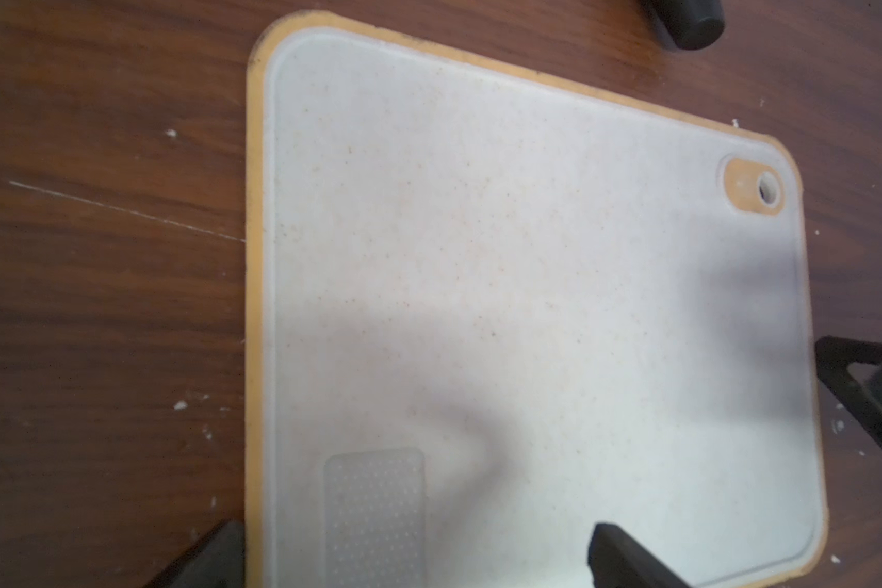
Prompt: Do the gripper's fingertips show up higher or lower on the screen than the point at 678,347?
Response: lower

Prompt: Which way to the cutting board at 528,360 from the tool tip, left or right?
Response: right

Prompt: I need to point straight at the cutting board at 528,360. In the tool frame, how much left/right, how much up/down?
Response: right by 0.040 metres / up by 0.021 metres

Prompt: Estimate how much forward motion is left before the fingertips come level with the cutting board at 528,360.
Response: 0.043 metres

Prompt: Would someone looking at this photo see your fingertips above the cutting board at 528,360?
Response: no

